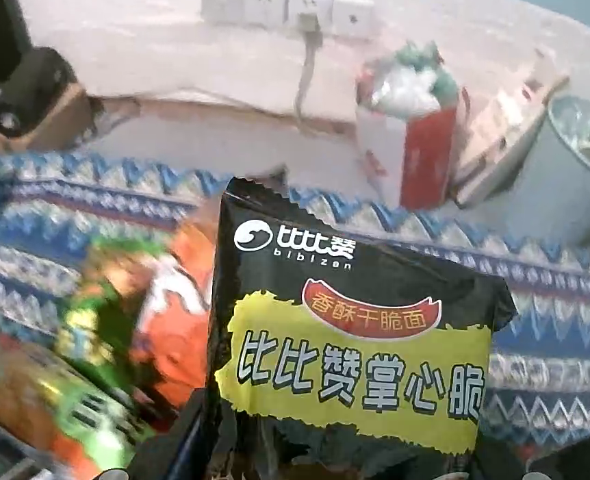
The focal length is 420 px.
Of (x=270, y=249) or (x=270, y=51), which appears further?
(x=270, y=51)

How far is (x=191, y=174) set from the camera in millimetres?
337

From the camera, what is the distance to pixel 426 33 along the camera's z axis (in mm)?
694

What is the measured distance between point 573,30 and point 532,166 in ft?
0.935

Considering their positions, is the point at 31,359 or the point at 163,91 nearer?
the point at 31,359

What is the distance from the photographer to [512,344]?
0.282 meters

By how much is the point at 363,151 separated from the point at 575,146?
36.9 centimetres

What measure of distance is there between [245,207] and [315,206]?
0.706 feet

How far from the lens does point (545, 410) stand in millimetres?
253

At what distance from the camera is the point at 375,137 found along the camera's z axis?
663 mm

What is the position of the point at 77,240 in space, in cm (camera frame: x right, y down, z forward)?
(-17.7, -0.4, 31.3)

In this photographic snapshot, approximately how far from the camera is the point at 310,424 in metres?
0.078

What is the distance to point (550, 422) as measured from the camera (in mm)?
247

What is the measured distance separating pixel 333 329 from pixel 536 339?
0.270 m

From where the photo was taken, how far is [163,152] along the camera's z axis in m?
0.899

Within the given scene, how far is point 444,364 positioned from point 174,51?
92.4 centimetres

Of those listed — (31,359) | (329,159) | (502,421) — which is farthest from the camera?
(329,159)

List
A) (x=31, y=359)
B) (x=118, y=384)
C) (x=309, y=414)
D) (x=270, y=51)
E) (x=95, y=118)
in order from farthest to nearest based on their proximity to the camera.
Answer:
(x=95, y=118) > (x=270, y=51) > (x=118, y=384) > (x=31, y=359) > (x=309, y=414)

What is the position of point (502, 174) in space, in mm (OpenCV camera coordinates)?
(401, -139, 753)

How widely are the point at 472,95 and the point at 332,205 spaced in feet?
1.982

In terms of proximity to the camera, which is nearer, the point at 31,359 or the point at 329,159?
the point at 31,359

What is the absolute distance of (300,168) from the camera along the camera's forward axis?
0.873 meters

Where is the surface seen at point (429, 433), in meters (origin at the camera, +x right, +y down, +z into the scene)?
(0.027, 0.039, 0.076)
